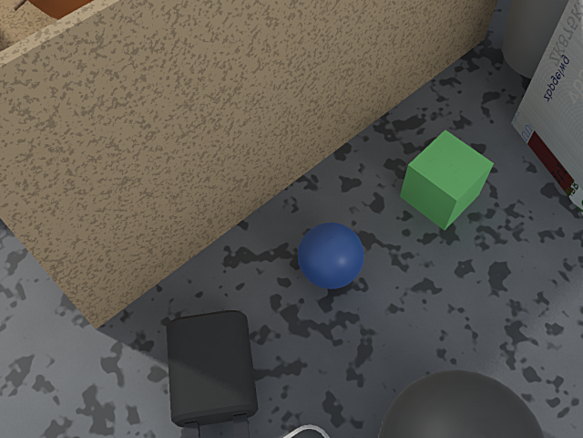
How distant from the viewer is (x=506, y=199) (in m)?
0.349

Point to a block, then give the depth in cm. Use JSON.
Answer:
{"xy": [444, 179], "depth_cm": 31.9}

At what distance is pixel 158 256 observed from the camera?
0.308m

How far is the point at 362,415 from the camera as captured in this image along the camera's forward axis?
292 millimetres

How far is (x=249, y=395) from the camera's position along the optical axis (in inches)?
10.92

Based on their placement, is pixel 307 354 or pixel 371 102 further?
pixel 371 102

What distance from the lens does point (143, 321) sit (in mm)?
316

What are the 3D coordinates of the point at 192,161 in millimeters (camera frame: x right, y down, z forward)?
(-43, -25, 272)

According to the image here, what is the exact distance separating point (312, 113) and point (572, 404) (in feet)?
0.615

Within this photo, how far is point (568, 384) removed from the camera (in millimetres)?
298

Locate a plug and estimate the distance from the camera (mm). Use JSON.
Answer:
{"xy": [210, 371], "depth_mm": 280}

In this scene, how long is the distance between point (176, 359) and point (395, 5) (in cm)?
19.7

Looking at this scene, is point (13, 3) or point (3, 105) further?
point (13, 3)

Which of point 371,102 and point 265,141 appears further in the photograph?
point 371,102

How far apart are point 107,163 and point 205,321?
9.4 centimetres

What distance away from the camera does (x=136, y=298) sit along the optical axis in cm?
32.2

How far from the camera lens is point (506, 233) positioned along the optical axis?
0.338m

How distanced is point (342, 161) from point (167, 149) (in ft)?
0.447

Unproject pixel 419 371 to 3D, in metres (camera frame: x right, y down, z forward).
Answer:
(0.062, 0.074, 0.302)
